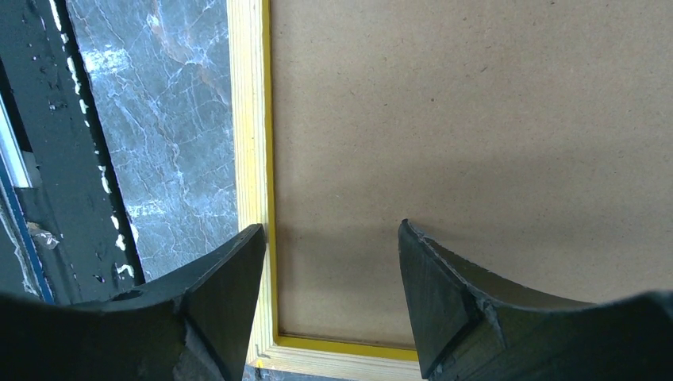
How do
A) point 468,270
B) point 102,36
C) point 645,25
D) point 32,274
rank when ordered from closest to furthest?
1. point 468,270
2. point 645,25
3. point 102,36
4. point 32,274

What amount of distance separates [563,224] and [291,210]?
11.8 centimetres

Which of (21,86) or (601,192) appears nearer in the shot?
(601,192)

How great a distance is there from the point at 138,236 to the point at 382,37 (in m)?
0.162

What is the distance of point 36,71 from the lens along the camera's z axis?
0.173 meters

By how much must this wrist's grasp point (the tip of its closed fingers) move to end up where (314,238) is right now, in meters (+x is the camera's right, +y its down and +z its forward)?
(-0.008, 0.005, 0.013)

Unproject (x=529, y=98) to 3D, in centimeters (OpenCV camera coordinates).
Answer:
(7.7, -3.7, 13.5)

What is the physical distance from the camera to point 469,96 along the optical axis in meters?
0.138

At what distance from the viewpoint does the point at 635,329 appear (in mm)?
36

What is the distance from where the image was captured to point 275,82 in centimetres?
14.8

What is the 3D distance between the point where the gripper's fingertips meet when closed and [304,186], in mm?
24

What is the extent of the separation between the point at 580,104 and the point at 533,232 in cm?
5.5

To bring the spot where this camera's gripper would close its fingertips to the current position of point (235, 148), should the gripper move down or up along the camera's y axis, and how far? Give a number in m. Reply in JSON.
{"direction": "up", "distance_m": 0.036}

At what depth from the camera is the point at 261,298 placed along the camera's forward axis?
16.5 centimetres

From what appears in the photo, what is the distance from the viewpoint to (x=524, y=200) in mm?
144

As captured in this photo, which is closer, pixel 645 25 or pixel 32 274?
pixel 645 25

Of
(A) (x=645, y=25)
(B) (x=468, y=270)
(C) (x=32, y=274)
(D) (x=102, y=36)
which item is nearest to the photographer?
(B) (x=468, y=270)

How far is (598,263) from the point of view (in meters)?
0.146

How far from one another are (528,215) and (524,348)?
0.107 m

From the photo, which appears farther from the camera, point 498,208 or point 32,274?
point 32,274

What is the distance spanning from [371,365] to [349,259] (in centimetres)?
5.4

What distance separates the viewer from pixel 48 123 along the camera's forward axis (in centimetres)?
17.9

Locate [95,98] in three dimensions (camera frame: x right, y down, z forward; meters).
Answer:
(-0.121, -0.047, 0.172)

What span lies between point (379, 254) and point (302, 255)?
3.7cm

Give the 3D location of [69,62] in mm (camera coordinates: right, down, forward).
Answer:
(-132, -64, 169)

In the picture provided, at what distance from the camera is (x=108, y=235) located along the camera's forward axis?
19.0 cm

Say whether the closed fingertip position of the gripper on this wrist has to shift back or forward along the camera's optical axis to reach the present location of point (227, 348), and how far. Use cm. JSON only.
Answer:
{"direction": "back", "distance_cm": 5.3}
